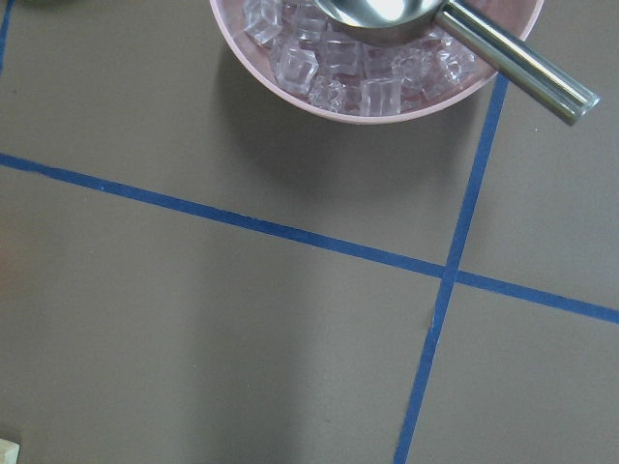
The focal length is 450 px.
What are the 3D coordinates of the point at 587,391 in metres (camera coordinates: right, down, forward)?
(0.218, 0.126, 0.348)

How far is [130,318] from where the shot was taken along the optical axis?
367mm

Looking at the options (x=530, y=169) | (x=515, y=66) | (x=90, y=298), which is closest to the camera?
(x=515, y=66)

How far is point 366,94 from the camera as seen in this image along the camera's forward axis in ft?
0.99

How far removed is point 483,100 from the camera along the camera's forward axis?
34.8 centimetres

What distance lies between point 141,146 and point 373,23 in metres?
0.21

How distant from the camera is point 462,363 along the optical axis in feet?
1.16

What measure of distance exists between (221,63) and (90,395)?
29.5 centimetres

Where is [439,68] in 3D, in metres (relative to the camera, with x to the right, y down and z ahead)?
(0.086, -0.108, 0.297)

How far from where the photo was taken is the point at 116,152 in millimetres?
365

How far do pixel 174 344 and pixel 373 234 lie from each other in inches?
7.31

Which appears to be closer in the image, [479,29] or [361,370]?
[479,29]

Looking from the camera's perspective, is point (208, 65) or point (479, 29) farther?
point (208, 65)

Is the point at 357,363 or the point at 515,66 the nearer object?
the point at 515,66

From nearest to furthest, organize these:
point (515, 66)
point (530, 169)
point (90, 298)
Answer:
point (515, 66), point (530, 169), point (90, 298)

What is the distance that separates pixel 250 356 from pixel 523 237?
23.6cm

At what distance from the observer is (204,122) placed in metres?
0.36

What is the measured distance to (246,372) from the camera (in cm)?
36.3

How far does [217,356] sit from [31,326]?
159mm

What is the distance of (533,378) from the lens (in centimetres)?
35.0

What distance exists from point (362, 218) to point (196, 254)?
0.14 metres

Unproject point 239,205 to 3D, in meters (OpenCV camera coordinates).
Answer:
(-0.057, -0.020, 0.360)

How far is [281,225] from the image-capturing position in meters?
0.36
